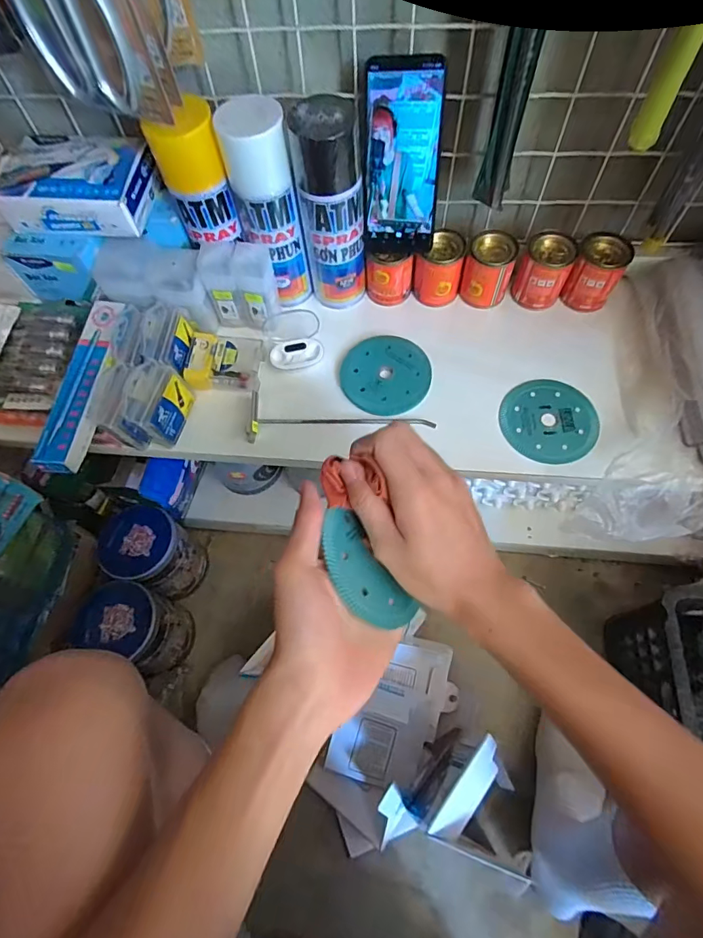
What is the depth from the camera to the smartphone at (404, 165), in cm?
45.6
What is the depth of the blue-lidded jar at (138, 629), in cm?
67.7
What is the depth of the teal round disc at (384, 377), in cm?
52.2
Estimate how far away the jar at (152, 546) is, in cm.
73.7
